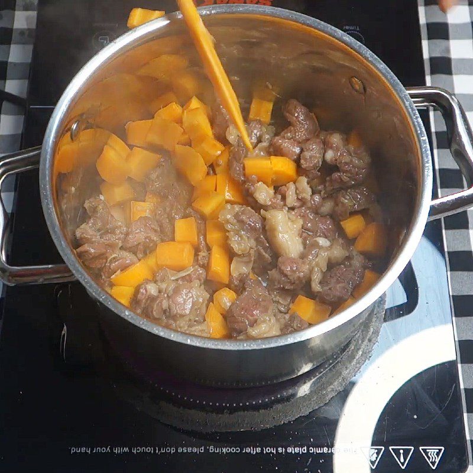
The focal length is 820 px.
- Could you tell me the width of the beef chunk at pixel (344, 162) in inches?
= 1.2
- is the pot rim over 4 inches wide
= Yes.
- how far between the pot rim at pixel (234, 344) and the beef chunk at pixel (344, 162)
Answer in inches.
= 7.6
